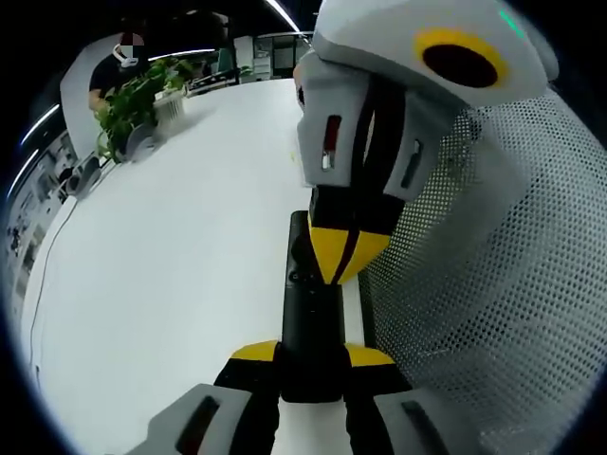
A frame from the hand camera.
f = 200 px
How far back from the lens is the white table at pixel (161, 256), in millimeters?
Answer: 165 millimeters
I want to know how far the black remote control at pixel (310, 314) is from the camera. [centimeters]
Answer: 12.4 centimeters
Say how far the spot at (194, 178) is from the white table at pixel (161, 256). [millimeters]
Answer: 136 millimeters
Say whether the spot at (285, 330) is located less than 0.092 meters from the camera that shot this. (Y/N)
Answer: N
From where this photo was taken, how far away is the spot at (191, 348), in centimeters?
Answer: 11.6 centimeters
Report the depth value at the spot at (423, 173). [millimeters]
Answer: 92 millimeters
